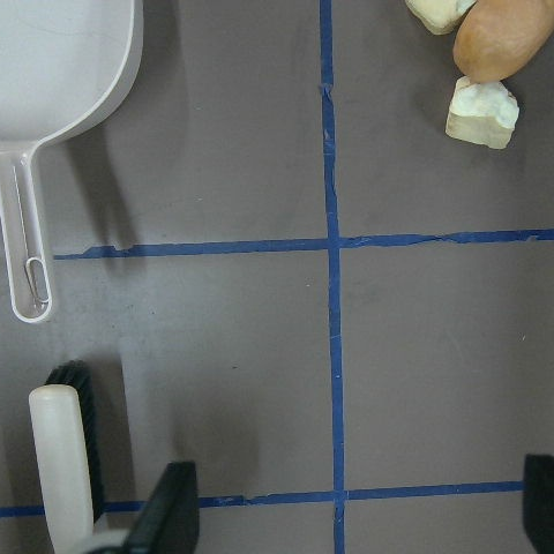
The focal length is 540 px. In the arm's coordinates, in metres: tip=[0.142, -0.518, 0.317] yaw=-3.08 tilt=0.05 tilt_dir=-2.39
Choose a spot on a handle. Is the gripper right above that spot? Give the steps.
Handle: pixel (17, 187)
Going straight down, the gripper lands at: (317, 313)
Error right in the picture ≈ -0.221 m
Error up in the picture ≈ 0.110 m
Picture right, in the arm's axes = (cos(yaw), sin(yaw)) = (cos(-3.08), sin(-3.08)) = (-0.998, -0.062)
Picture up, in the arm's axes = (-sin(yaw), cos(yaw)) = (0.062, -0.998)
Move = error right × picture right + error up × picture up = -0.221 × (-0.998, -0.062) + 0.110 × (0.062, -0.998) = (0.227, -0.096) m
Target = tip + move = (0.142, -0.518) + (0.227, -0.096) = (0.369, -0.614) m
Length of the move = √(0.227² + (-0.096)²) = 0.246 m
Lined up (within 0.02 m)? 0.246 ≥ 0.02, so no
